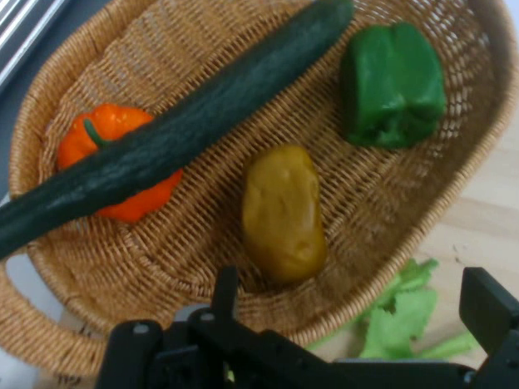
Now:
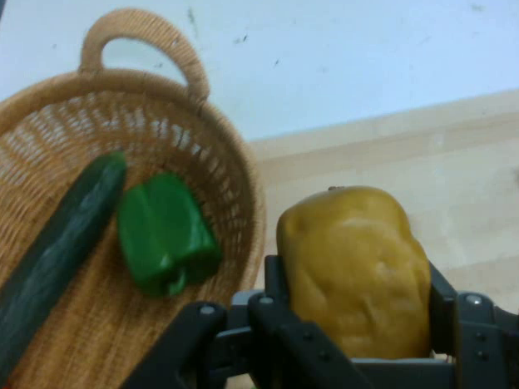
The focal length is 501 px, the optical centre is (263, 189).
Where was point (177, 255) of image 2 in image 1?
[411, 100]
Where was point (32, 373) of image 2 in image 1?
[202, 168]
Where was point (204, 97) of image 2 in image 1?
out of view
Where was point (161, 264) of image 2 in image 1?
[390, 104]
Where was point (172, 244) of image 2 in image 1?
[409, 88]
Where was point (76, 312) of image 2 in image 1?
[259, 130]
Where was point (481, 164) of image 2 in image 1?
out of view
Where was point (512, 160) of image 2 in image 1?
out of view
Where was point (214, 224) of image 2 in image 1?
hidden
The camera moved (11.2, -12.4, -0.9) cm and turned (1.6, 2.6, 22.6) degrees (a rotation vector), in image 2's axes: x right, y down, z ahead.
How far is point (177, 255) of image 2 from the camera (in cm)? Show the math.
Same point in image 1: (411, 100)
Lens distortion: small
With the camera's turn undone = (411, 100) rotated by (-1.6, -2.6, -22.6) degrees = (344, 70)
Shift in y = 70 - 255 = -185 px
Pixels from centre = 70 - 189 = -119 px
Depth = (focal length · move down - pixels from centre · move ahead) / shift = (501 · (-12.4) - (-119) · (-0.9)) / (-185) = (-6212.4 - 107.1) / (-185) = -6319.5 / (-185) = 34.2 cm
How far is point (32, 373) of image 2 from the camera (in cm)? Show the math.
Same point in image 1: (202, 168)
Lens distortion: small
With the camera's turn undone = (202, 168) rotated by (-1.6, -2.6, -22.6) degrees = (179, 211)
Shift in y = 211 - 373 = -162 px
Pixels from centre = 211 - 189 = 22 px
Depth = (focal length · move down - pixels from centre · move ahead) / shift = (501 · (-12.4) - 22 · (-0.9)) / (-162) = (-6212.4 - (-19.8)) / (-162) = -6192.6 / (-162) = 38.2 cm
